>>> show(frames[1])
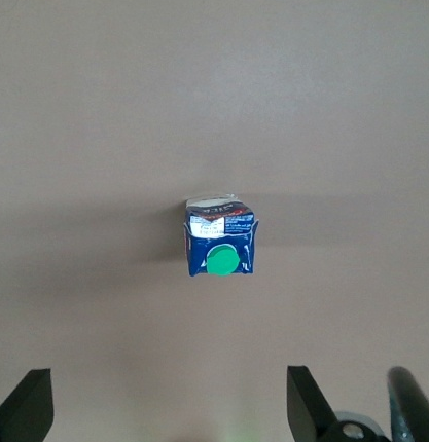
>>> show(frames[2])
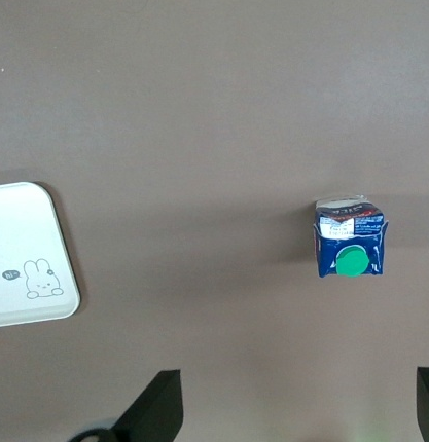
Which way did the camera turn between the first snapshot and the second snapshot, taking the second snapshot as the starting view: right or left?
right

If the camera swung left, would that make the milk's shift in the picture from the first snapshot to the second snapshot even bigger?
yes

